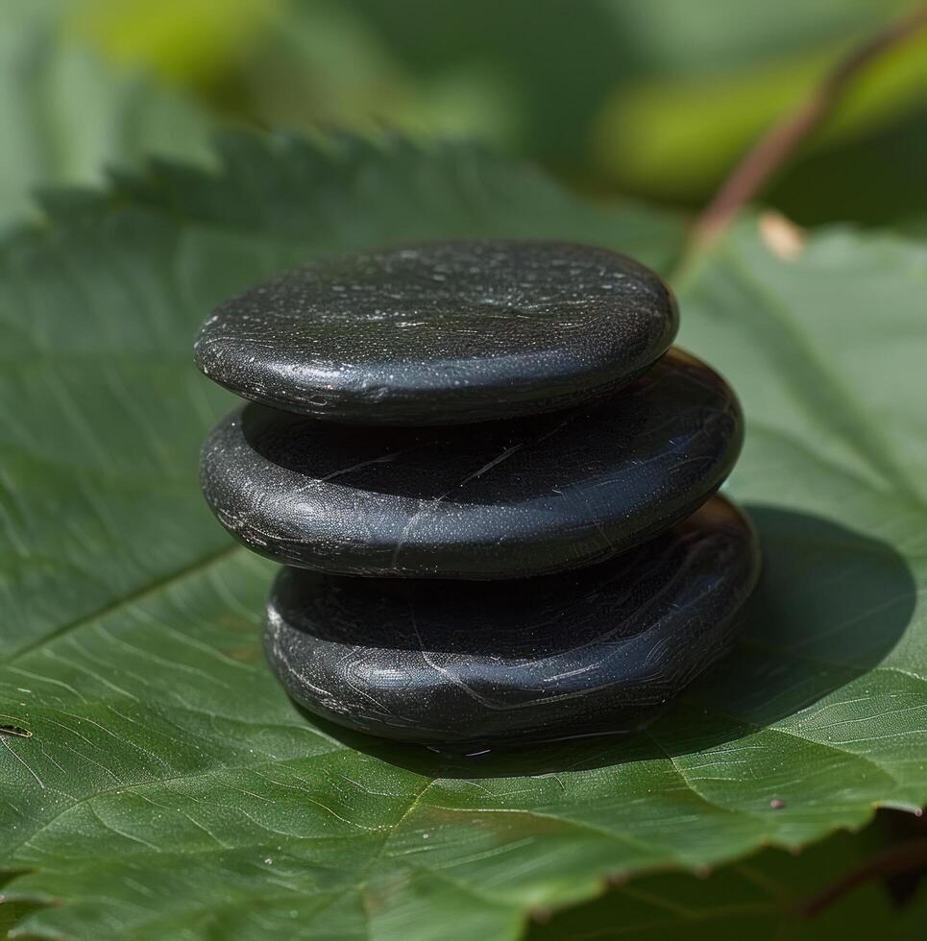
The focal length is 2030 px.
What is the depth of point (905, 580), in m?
0.213
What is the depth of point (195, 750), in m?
0.197
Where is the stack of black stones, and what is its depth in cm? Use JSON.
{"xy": [480, 487], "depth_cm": 18.3}
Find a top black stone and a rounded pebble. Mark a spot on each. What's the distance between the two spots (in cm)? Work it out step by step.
Top black stone: at (441, 333), depth ~ 18.3 cm
Rounded pebble: at (477, 481), depth ~ 18.4 cm
Difference in the image plane ~ 1.4 cm
Depth difference = 18.4 - 18.3 = 0.1 cm
Total distance = sqrt(difference in the image plane**2 + depth difference**2) = sqrt(1.4**2 + 0.1**2) = 1.4 cm
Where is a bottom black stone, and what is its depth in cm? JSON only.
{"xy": [518, 639], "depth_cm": 18.9}
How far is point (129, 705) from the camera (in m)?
0.204
